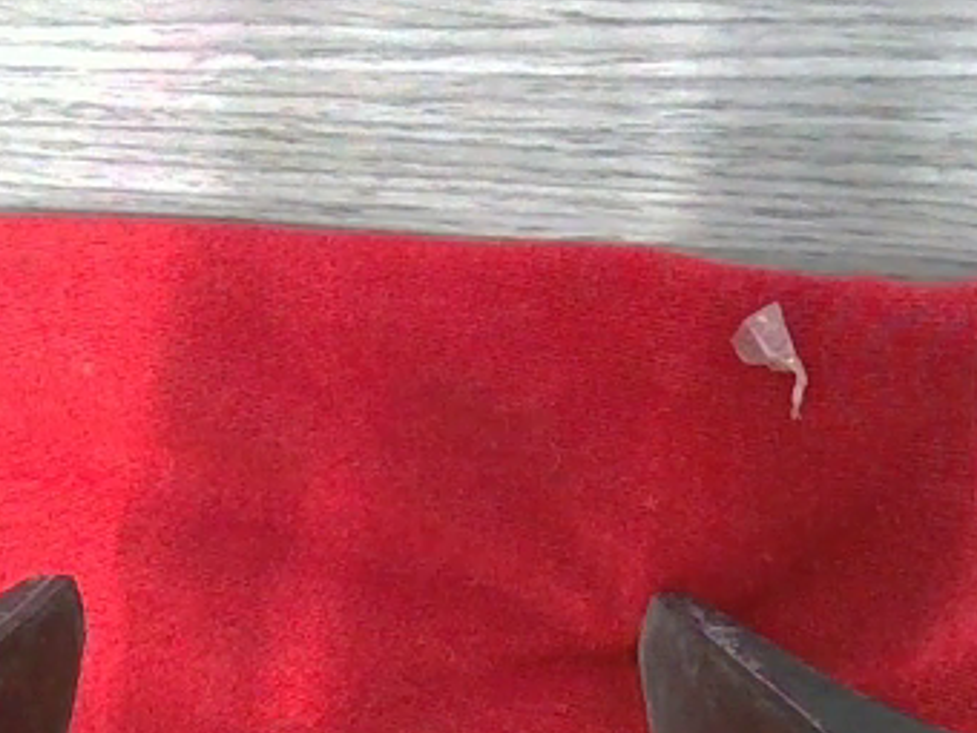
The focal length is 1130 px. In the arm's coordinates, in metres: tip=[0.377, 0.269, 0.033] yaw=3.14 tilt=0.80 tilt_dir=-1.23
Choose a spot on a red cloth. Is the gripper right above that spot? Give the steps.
Red cloth: pixel (366, 490)
Going straight down, the gripper lands at: (374, 609)
Gap right in the image ≈ -0.001 m
Gap up in the image ≈ 0.017 m
Image right, in the arm's axes = (cos(yaw), sin(yaw)) = (cos(3.14), sin(3.14)) = (-1.000, 0.002)
Image up, in the arm's axes = (-sin(yaw), cos(yaw)) = (-0.002, -1.000)
Move = gap right × image right + gap up × image up = -0.001 × (-1.000, 0.002) + 0.017 × (-0.002, -1.000) = (0.001, -0.017) m
Goal = tip + move = (0.377, 0.269) + (0.001, -0.017) = (0.378, 0.252) m
Distance to move = √(0.001² + (-0.017)²) = 0.017 m
Lined up (within 0.02 m)? 0.017 < 0.02, so yes
